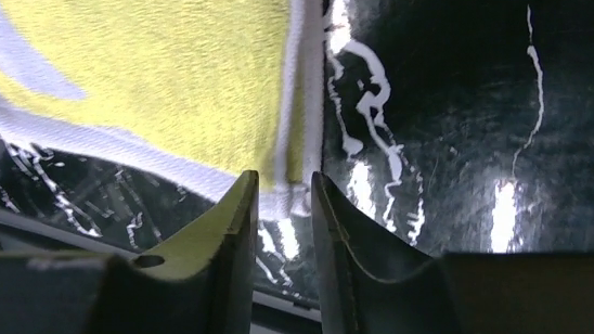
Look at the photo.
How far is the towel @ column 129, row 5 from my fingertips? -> ~3.2 inches.
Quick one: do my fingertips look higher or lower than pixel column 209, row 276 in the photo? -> Higher.
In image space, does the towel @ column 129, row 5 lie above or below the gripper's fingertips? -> Above.
